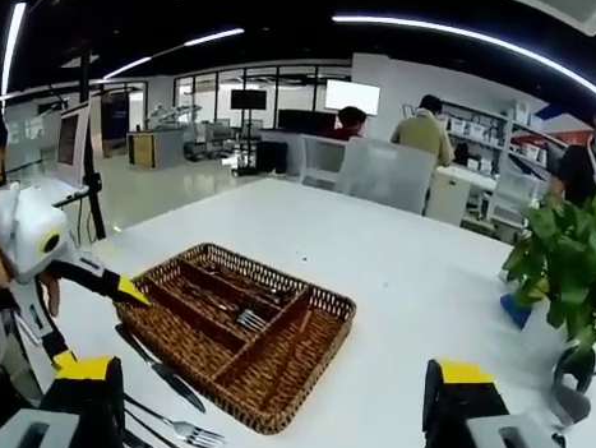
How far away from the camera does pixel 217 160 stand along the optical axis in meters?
5.790

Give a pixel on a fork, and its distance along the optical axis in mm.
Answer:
[185,429], 231 mm

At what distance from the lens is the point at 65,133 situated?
23.12 inches

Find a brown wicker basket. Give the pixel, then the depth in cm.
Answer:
[276,421], 23.3 cm

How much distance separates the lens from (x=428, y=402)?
0.077 meters

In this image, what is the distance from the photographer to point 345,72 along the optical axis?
5244 mm

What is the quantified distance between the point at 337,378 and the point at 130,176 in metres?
5.237

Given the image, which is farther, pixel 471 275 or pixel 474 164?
pixel 474 164

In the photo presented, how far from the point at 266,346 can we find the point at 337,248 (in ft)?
1.269

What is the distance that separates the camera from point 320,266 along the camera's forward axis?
0.615 m

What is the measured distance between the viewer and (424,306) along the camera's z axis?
1.641 feet

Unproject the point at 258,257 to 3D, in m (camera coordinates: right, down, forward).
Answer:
(-0.093, 0.078, 0.630)

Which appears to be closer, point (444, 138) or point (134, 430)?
point (134, 430)

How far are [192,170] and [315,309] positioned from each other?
5.020 meters

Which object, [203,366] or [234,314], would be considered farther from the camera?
[234,314]

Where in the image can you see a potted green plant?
(574,266)

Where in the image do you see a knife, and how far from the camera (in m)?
[161,374], 0.297 m

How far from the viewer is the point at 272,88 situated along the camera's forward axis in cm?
567.0

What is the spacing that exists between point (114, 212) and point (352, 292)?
132.37 inches

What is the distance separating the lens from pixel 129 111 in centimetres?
527.7

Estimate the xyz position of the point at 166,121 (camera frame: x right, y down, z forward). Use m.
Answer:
(-2.833, -2.319, 5.144)
